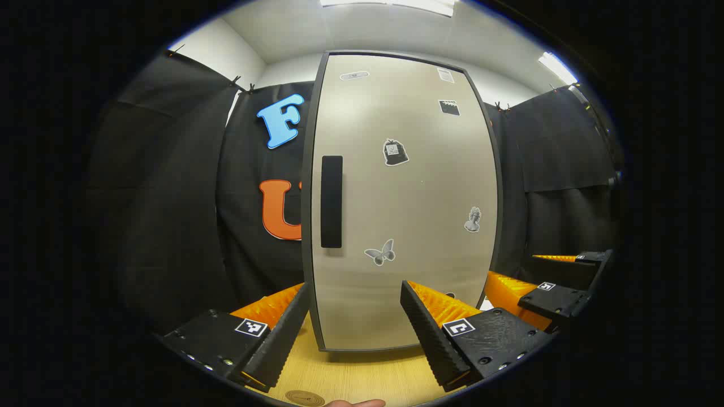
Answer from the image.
more remote of the spot at pixel column 217, row 265 and the spot at pixel column 430, row 198: The spot at pixel column 217, row 265
depth of the spot at pixel column 281, row 131: 773 millimetres
the spot at pixel column 254, row 234 camera distance: 712 millimetres
the spot at pixel column 252, row 234 observed depth: 711 millimetres
